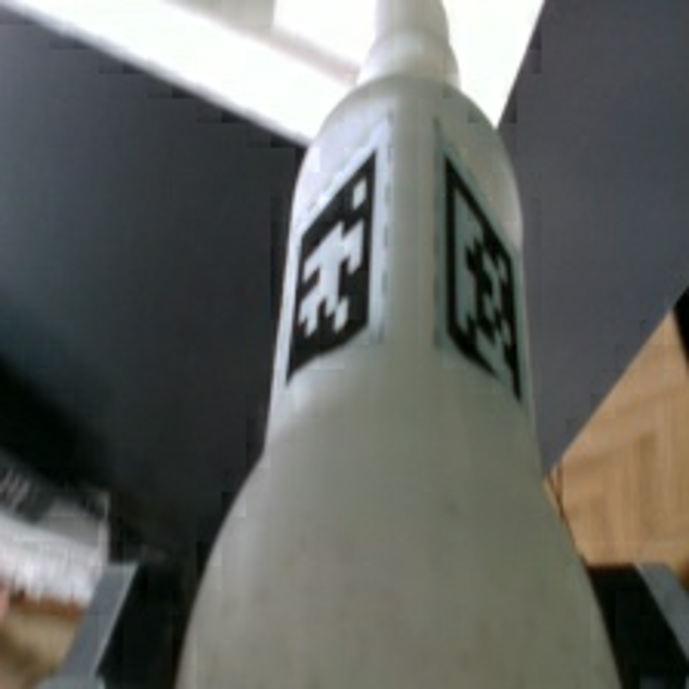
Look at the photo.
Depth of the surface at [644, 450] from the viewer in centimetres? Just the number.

145.7

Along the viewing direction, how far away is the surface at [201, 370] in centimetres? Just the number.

33.6

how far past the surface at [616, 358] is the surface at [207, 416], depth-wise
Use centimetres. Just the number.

5.2

